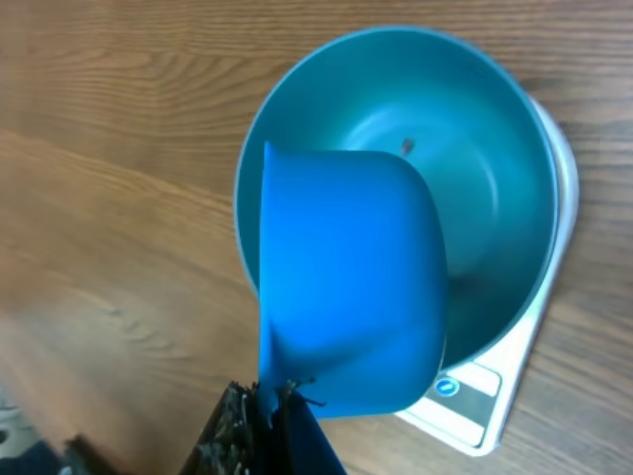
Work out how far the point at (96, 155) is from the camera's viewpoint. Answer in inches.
20.6 inches.
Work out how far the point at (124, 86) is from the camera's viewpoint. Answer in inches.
19.2 inches.
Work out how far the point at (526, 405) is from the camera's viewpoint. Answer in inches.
11.4 inches.
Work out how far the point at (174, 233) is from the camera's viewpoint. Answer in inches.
17.9 inches.
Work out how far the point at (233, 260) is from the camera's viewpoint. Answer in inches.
16.2 inches.
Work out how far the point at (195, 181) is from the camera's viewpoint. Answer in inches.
17.1 inches.
